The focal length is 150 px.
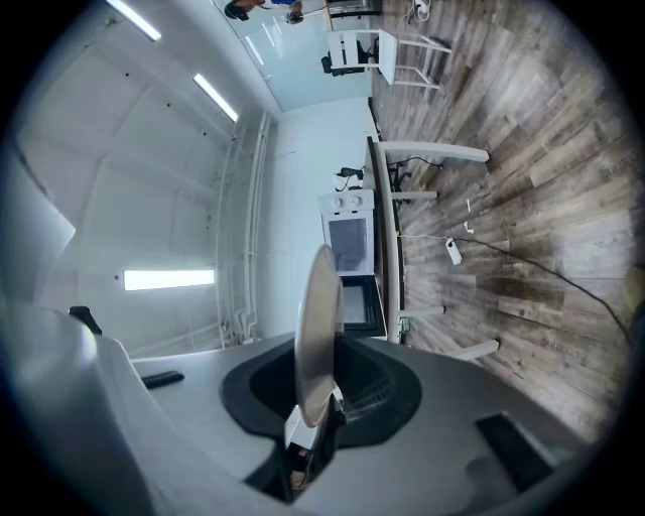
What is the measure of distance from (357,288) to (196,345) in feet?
9.586

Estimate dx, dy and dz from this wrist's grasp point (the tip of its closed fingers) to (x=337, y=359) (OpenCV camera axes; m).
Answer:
(0.017, 0.020, -0.013)

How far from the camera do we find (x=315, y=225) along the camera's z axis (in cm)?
291.2

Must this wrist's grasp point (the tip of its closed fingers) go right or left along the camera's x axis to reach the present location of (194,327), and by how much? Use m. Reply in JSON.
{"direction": "left", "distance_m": 2.173}

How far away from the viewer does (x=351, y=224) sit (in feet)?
2.358

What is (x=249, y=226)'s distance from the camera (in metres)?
2.686

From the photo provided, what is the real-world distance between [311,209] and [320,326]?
3016 mm

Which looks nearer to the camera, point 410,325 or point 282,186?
point 410,325

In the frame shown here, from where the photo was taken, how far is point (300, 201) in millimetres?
3014

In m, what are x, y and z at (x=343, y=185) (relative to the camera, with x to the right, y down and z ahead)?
(0.339, -1.151, 2.434)

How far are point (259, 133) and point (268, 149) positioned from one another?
0.481 m

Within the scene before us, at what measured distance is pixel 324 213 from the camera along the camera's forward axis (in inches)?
26.34

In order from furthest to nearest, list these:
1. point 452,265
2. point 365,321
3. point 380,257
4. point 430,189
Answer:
point 430,189, point 452,265, point 380,257, point 365,321

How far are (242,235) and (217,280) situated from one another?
43.75 inches

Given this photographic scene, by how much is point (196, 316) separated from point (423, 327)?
3.491 metres

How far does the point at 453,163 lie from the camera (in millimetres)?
891

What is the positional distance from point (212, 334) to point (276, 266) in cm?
182.0

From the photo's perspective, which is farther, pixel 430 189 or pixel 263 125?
pixel 263 125

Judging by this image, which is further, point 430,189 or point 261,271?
point 261,271

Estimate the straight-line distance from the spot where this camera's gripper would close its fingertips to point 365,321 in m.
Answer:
0.503

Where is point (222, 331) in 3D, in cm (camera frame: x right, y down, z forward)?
(-159.5, 121.9, 200.6)

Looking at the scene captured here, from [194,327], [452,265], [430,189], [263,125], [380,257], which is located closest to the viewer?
[380,257]

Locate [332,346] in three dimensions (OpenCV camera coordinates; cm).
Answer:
(0.6, 6.4, 9.6)

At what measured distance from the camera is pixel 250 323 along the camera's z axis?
2.581m

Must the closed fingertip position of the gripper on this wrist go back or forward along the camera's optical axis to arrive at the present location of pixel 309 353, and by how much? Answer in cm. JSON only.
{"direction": "back", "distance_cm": 2.6}

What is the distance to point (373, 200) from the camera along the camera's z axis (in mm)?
599

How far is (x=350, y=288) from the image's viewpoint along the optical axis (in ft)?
2.365
